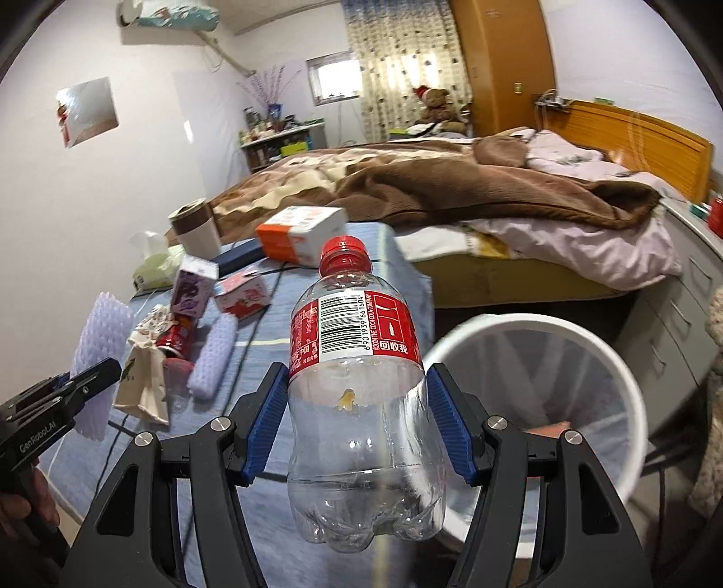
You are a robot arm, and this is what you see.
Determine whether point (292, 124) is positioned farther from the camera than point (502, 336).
yep

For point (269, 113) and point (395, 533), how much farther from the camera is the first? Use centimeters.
approx. 218.1 cm

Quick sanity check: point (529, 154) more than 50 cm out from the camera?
yep

